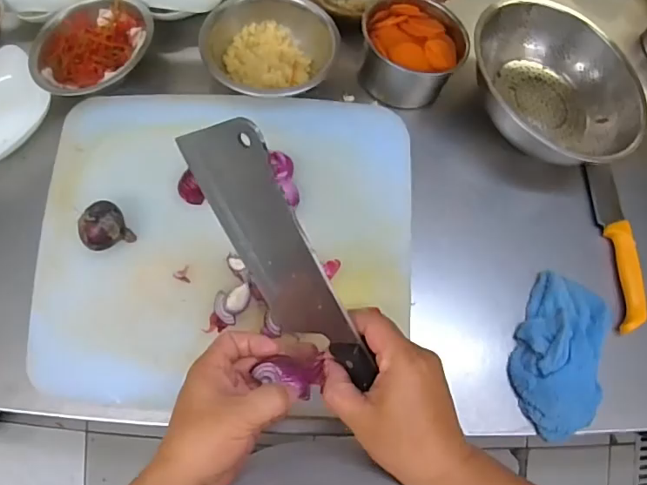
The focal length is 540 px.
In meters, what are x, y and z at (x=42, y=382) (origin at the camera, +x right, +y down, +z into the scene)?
(-0.287, 0.135, 0.479)

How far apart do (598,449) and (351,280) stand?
53.74 inches

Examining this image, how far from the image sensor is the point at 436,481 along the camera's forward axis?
33.0 centimetres

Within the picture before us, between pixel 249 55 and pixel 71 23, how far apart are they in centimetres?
23.8

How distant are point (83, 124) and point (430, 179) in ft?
1.358

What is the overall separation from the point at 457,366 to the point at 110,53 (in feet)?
1.803

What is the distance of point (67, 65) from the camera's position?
0.592m

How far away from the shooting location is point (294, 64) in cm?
62.2

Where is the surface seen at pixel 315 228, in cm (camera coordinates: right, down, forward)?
(-0.8, -1.5, 54.8)

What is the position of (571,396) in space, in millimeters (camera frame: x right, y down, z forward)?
(279, 161, 534)

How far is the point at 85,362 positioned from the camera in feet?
1.602

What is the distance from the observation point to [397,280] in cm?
54.3

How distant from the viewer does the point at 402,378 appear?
34.4 centimetres

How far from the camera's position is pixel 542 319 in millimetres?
562

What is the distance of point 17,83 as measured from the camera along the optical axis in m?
0.561

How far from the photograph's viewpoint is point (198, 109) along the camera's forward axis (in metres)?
0.591
